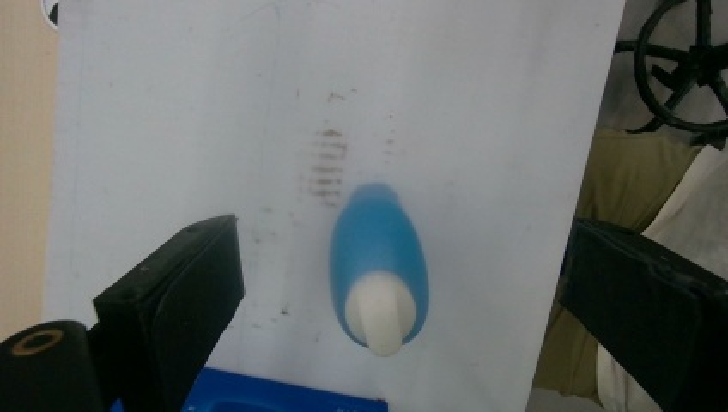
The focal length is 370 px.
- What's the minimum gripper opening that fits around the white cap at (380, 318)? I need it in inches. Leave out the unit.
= 1.3
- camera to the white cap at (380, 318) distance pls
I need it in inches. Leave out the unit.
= 6.5
